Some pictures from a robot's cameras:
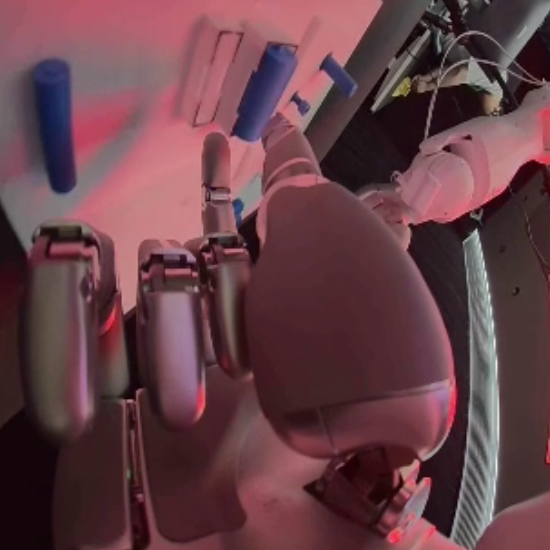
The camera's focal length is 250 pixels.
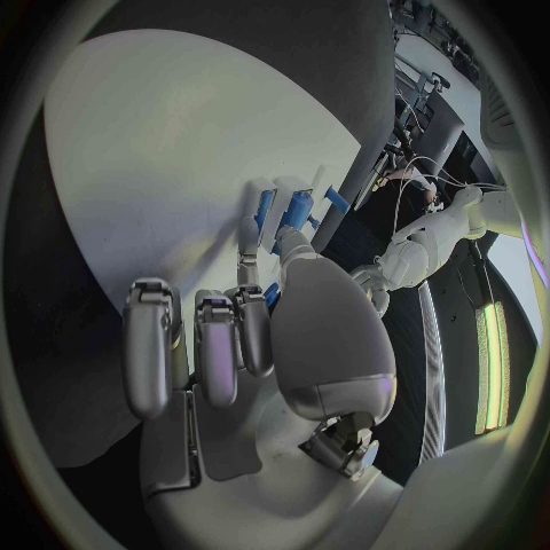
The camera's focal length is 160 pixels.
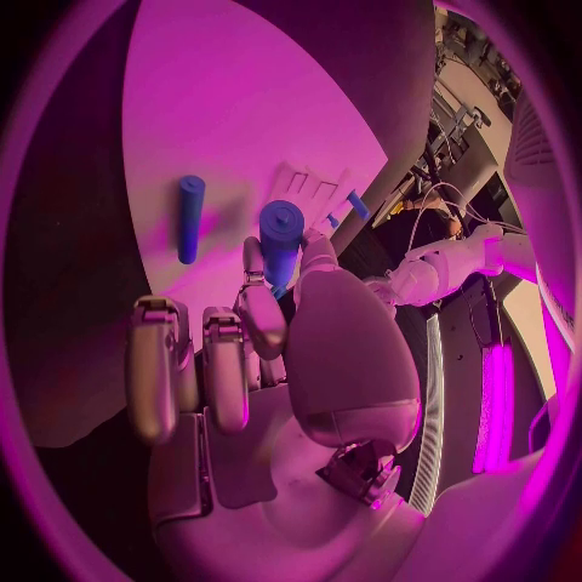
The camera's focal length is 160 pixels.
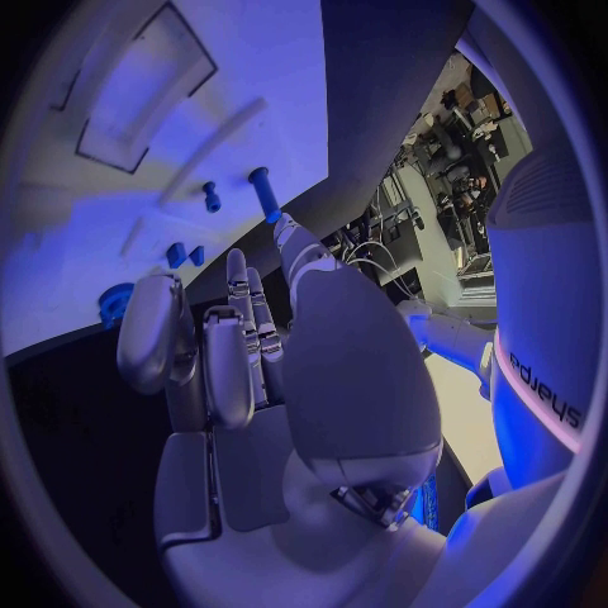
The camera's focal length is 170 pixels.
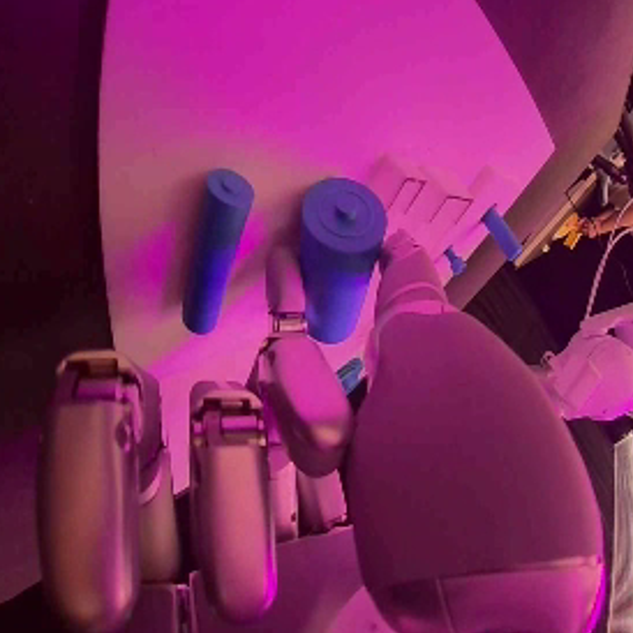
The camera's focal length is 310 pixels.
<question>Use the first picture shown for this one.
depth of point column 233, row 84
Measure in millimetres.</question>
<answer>125 mm, roughly.</answer>
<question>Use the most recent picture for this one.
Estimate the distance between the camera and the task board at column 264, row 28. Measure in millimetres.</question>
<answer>That's 66 mm.</answer>
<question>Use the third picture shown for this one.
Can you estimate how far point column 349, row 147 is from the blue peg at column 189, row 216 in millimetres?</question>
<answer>~176 mm</answer>
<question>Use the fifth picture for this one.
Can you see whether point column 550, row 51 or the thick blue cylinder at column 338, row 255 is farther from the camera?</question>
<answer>Point column 550, row 51 sits farther back.</answer>
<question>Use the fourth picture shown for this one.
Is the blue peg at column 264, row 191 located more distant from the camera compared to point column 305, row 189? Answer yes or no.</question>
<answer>No.</answer>
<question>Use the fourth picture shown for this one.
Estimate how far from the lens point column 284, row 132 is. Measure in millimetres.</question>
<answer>Maybe 121 mm.</answer>
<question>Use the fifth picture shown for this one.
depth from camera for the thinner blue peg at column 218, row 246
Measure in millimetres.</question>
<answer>Somewhere near 89 mm.</answer>
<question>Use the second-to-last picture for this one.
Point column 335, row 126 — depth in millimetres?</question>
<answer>Somewhere near 141 mm.</answer>
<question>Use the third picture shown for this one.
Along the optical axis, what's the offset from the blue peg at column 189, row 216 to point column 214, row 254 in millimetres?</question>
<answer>by 63 mm</answer>
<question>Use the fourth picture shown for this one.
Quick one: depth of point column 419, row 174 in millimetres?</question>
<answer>About 2241 mm.</answer>
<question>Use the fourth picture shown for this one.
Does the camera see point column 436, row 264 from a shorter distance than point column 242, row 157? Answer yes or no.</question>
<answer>No.</answer>
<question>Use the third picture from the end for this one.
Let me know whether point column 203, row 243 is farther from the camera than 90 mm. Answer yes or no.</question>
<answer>Yes.</answer>
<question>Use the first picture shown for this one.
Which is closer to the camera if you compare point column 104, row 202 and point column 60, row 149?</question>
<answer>Pretty sure it's point column 60, row 149.</answer>
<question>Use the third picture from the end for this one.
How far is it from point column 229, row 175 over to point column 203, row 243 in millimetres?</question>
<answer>Somewhere around 51 mm.</answer>
